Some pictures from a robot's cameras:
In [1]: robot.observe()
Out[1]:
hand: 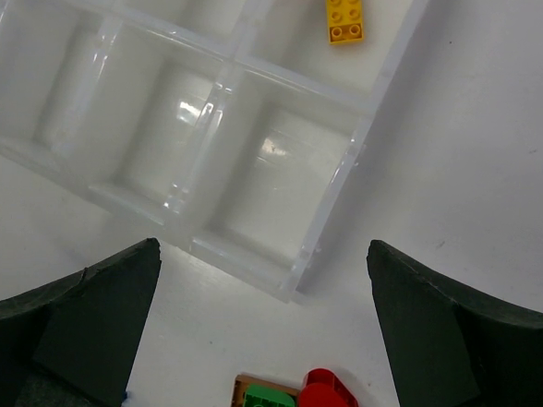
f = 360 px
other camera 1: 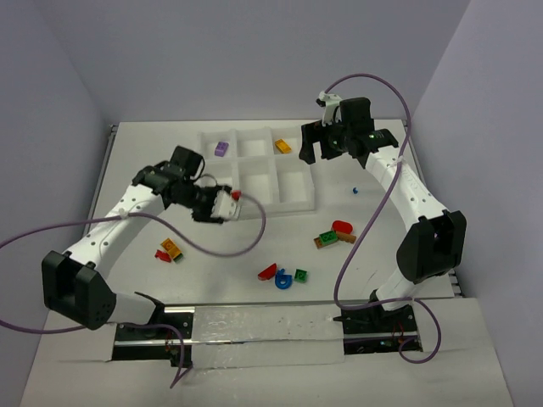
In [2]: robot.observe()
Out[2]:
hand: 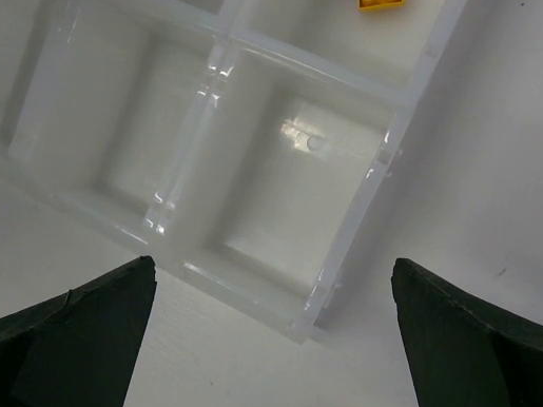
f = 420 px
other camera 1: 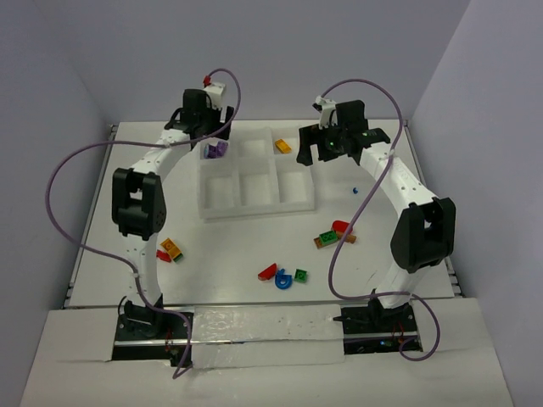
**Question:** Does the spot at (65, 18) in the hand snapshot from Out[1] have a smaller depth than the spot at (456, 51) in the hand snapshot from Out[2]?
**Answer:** No.

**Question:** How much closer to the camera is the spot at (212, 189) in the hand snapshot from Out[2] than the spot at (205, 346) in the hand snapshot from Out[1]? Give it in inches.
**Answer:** 2.9 inches.

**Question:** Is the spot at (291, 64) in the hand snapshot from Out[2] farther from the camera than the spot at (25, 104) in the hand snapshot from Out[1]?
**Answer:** No.

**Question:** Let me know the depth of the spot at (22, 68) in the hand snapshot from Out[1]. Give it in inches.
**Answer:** 14.8 inches.

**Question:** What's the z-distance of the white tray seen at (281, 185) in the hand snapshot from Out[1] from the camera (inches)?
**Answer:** 14.4 inches.

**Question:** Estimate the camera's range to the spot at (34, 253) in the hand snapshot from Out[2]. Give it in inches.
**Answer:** 15.8 inches.

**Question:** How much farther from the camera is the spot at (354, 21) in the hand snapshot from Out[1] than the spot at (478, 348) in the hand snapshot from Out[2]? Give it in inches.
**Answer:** 9.9 inches.

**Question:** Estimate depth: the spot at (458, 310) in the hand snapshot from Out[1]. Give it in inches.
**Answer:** 3.0 inches.

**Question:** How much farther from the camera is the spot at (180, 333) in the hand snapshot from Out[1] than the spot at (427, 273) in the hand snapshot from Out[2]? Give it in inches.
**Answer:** 10.4 inches.

